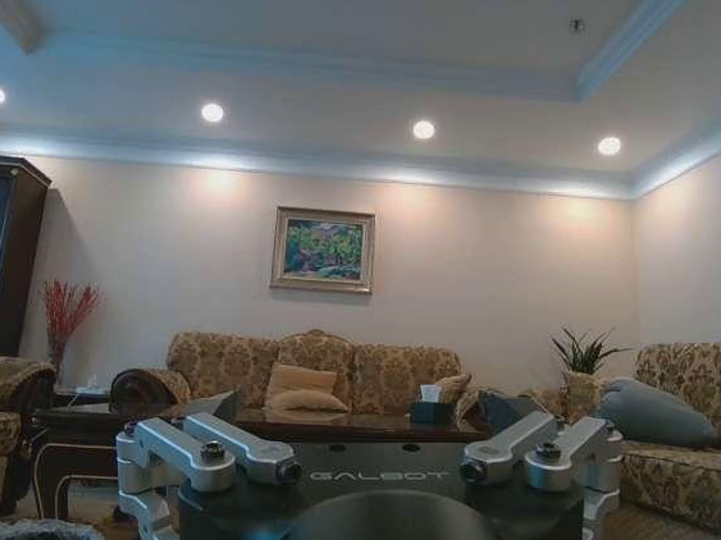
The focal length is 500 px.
Estimate depth: the point at (350, 170). Answer: approximately 4.18 m
Estimate depth: the point at (450, 283). Answer: approximately 4.05 m
Estimate depth: the point at (457, 10). Answer: approximately 2.79 m
